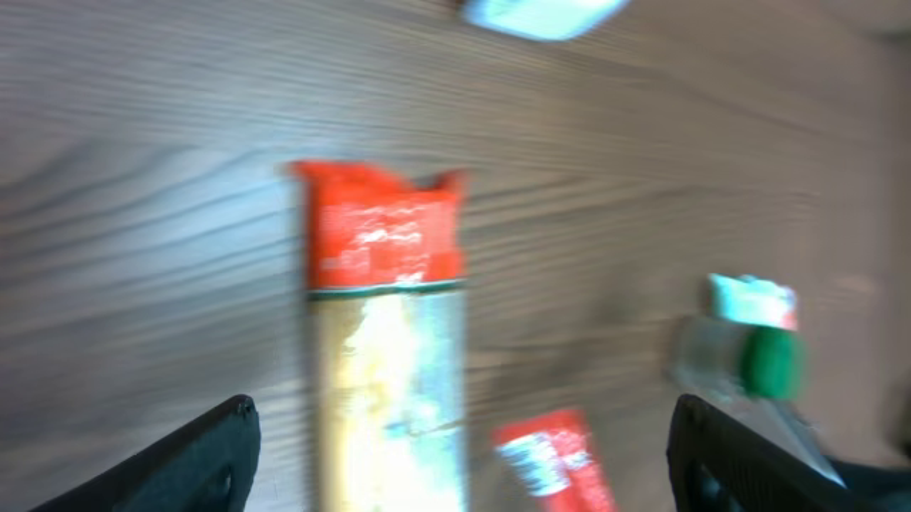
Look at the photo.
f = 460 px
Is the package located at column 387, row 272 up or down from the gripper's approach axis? Go down.
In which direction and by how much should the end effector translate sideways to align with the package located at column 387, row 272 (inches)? Maybe 1.4 in to the left.
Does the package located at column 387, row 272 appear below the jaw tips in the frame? No.
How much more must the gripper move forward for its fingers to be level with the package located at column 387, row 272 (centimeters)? The package located at column 387, row 272 is 13.8 cm ahead.
